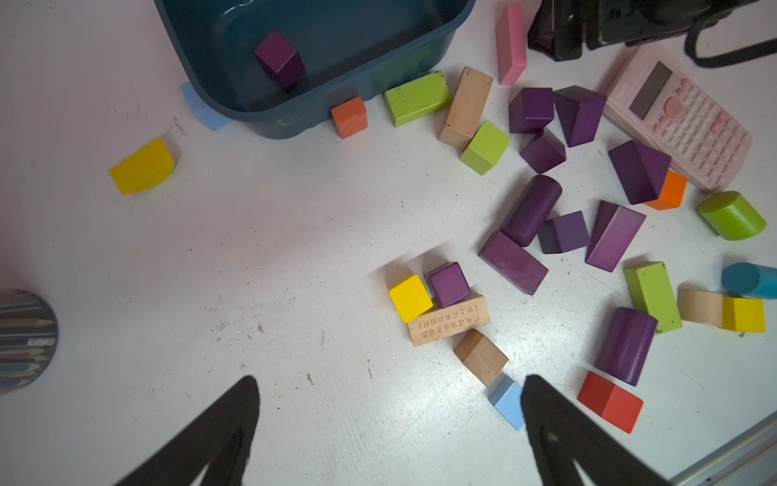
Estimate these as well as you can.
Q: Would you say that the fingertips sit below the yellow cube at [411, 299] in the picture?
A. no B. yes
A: B.
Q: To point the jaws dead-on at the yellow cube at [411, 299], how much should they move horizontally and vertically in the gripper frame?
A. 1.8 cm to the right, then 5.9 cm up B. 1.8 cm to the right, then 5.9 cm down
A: B.
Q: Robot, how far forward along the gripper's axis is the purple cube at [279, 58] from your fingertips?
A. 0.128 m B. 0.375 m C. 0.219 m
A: C.
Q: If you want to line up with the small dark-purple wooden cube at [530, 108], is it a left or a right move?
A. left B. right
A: B.
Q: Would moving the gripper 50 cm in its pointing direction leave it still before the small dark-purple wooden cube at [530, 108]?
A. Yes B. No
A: B.
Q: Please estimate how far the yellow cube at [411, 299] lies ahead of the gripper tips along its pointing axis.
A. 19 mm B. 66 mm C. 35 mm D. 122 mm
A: D.
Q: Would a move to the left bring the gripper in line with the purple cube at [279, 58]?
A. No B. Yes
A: B.
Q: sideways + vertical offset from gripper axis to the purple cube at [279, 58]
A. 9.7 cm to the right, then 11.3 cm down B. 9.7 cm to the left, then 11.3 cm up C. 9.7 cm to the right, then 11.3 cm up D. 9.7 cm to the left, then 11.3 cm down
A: B.
